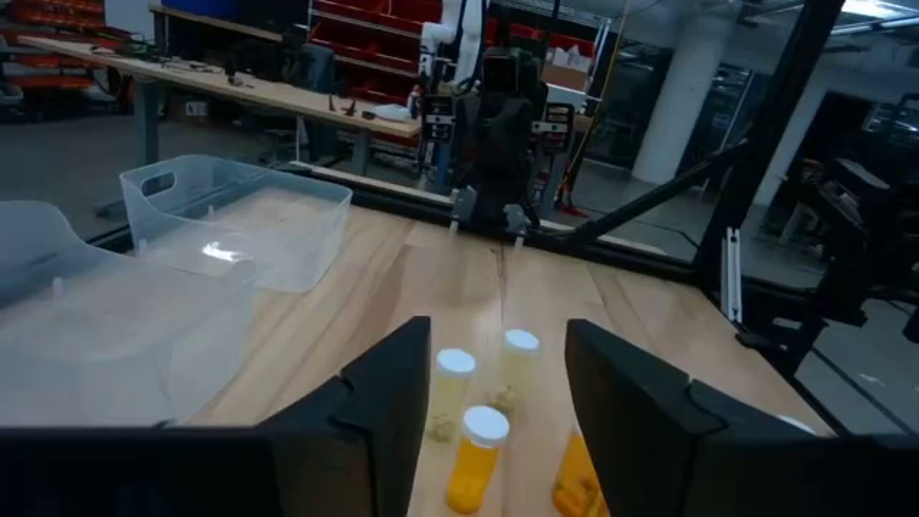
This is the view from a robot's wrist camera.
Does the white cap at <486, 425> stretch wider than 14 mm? yes
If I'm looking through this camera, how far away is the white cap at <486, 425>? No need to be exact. 0.26 m.
